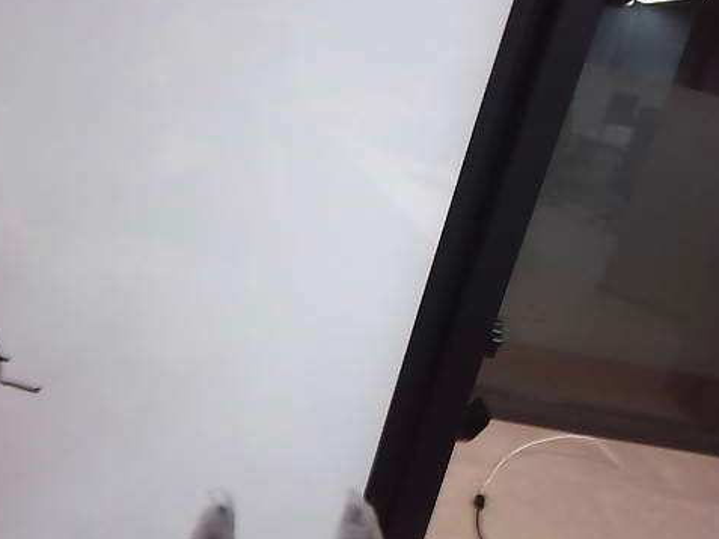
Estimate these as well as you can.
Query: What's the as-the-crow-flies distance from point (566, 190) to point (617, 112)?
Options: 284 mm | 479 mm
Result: 284 mm
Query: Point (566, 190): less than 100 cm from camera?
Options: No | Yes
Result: No
